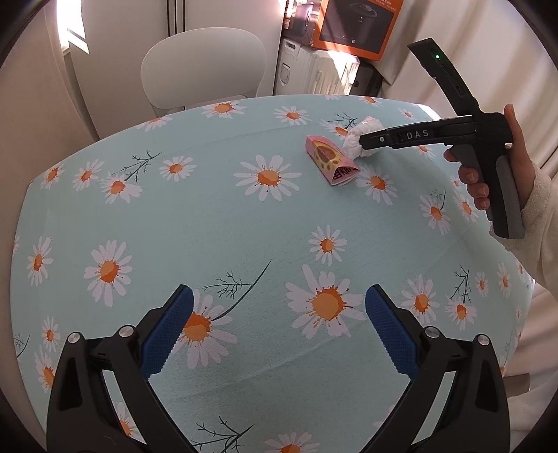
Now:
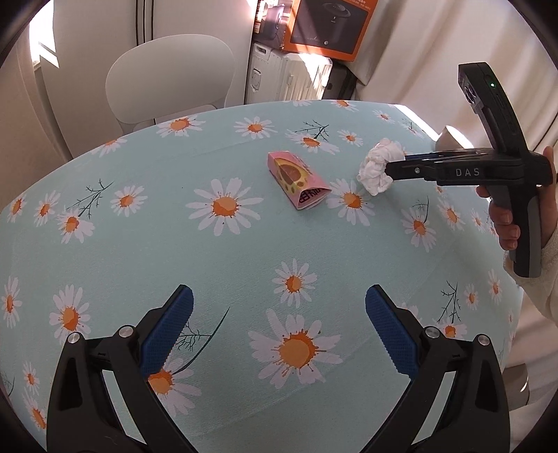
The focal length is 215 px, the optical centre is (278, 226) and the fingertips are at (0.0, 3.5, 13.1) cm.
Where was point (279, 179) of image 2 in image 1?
[316, 159]
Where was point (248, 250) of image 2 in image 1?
[288, 214]
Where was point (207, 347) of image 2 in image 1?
[247, 295]
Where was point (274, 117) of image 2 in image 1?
[309, 108]
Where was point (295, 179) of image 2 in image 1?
[331, 158]
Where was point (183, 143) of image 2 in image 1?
[228, 124]
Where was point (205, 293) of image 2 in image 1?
[249, 248]
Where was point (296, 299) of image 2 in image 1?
[328, 258]
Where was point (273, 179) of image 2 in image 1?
[310, 159]
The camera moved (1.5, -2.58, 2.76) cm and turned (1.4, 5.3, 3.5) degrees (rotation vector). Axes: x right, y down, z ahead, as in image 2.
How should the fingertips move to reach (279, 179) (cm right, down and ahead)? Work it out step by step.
In image 1: (316, 159)
Lens distortion: too large to triangulate
Estimated depth ≈ 20.8 cm
Right of the camera = (x − centre x) × depth / focal length = (279 − 278) × 20.8 / 215 = 0.1 cm
Down from the camera = (y − centre y) × depth / focal length = (179 − 226) × 20.8 / 215 = -4.5 cm
From the fingertips = (right, down, depth) − fingertips = (0.1, -4.5, 20.8) − (0.0, 3.5, 13.1) = (0.1, -8.0, 7.7) cm
Would closing now pinch that exact spot? no
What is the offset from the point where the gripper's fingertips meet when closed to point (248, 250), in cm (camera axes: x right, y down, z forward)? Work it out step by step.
In image 1: (288, 214)
Lens distortion: small
With the camera's turn undone = (288, 214) rotated by (-1.4, -5.3, -3.5) degrees = (268, 219)
Disparity in y = 219 − 250 = -31 px
Pixels from centre = 219 − 226 = -7 px
Depth = (focal length × move down − pixels from centre × move ahead) / disparity = (215 × (-2.58) − (-7) × 2.76) / (-31) = (-554.7 − (-19.32)) / (-31) = -535.38 / (-31) = 17.3 cm
Right of the camera = (x − centre x) × depth / focal length = (248 − 278) × 17.3 / 215 = -2.4 cm
Down from the camera = (y − centre y) × depth / focal length = (250 − 226) × 17.3 / 215 = 1.9 cm
From the fingertips = (right, down, depth) − fingertips = (-2.4, 1.9, 17.3) − (0.0, 3.5, 13.1) = (-2.4, -1.6, 4.2) cm
Would closing now pinch that exact spot? no
